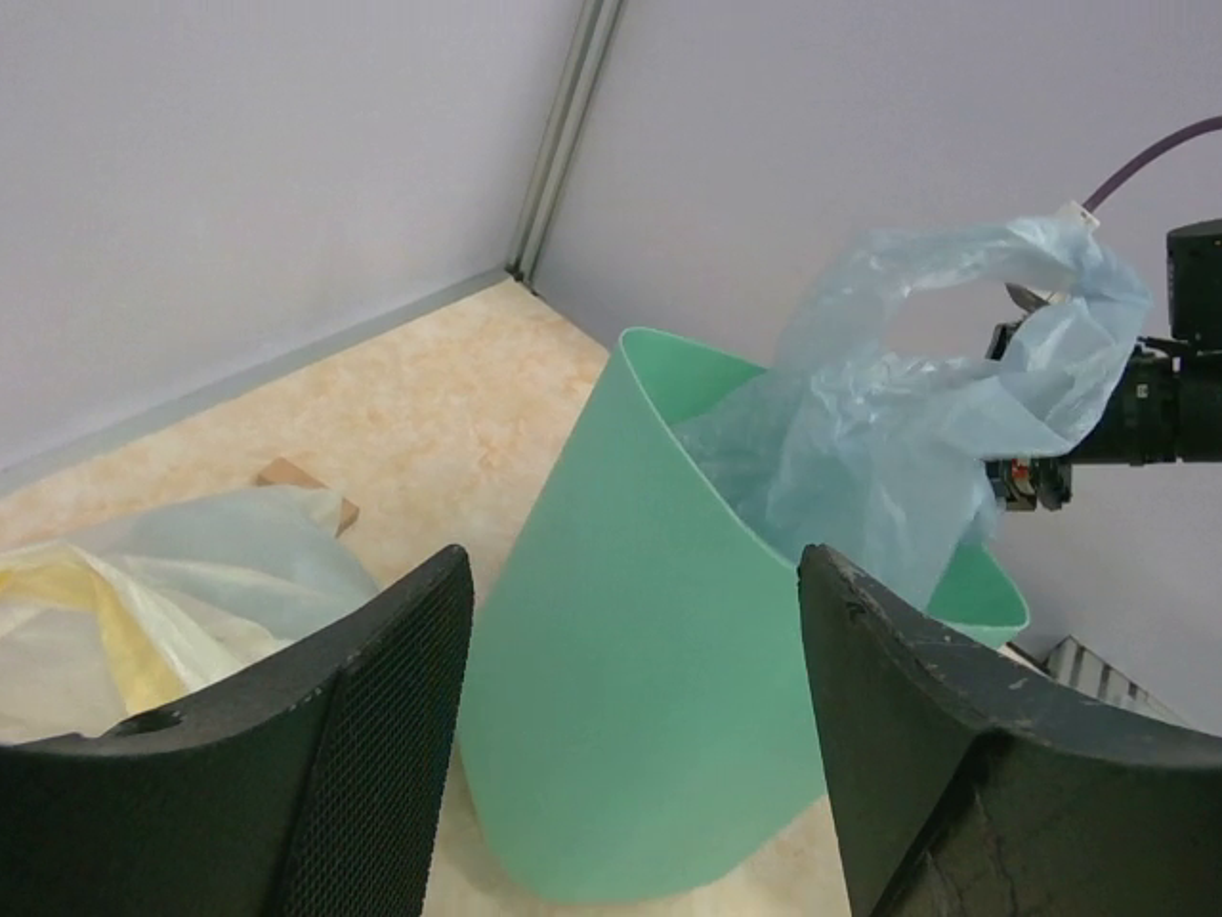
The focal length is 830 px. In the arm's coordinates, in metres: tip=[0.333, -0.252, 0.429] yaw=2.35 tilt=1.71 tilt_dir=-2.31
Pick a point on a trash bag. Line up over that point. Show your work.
Trash bag: pixel (844, 444)
Where the gripper would land: below the image
Error right in the image ≈ 0.109 m
Error up in the image ≈ 0.151 m
Image right, in the arm's axes = (cos(yaw), sin(yaw)) = (cos(2.35), sin(2.35)) = (-0.703, 0.711)
Image up, in the arm's axes = (-sin(yaw), cos(yaw)) = (-0.711, -0.703)
Move = error right × image right + error up × image up = 0.109 × (-0.703, 0.711) + 0.151 × (-0.711, -0.703) = (-0.184, -0.029) m
Goal = tip + move = (0.333, -0.252) + (-0.184, -0.029) = (0.149, -0.281) m
Distance to move = √((-0.184)² + (-0.029)²) = 0.186 m
Lined up to begin with (within 0.02 m)? 0.186 ≥ 0.02, so no
